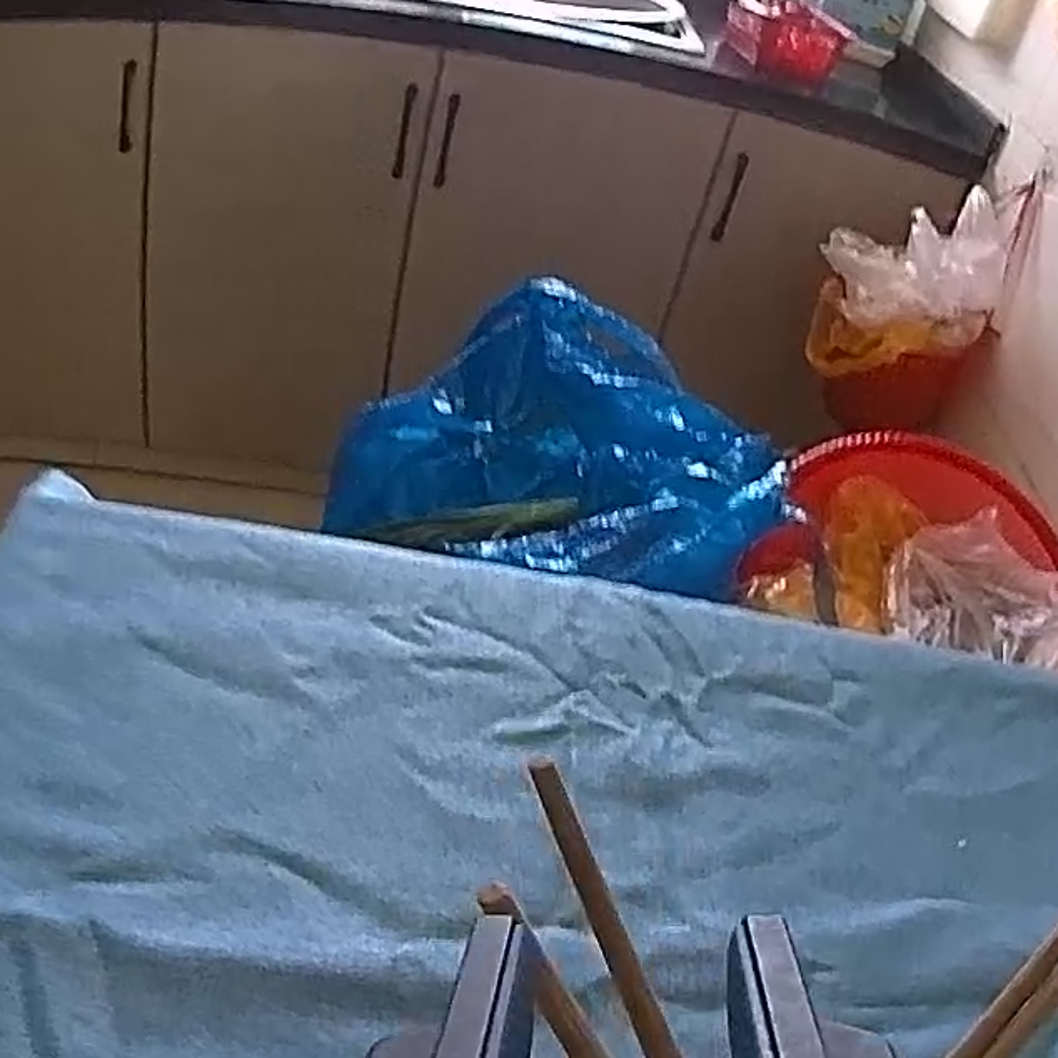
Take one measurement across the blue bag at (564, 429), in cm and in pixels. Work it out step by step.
Physical span ≈ 29.9 cm
Opposite edges: (385, 397), (792, 470)
Apparent span = √((792 - 385)² + (470 - 397)²) = 413 px
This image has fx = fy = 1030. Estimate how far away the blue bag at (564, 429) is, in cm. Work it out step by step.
Depth = focal length · physical span / apparent span = 1030 · 29.9 / 413 = 74.6 cm
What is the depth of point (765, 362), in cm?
140.3
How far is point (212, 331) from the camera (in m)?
1.303
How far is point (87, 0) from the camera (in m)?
0.926
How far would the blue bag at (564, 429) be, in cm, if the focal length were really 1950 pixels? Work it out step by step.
Depth = focal length · physical span / apparent span = 1950 · 29.9 / 413 = 141.2 cm
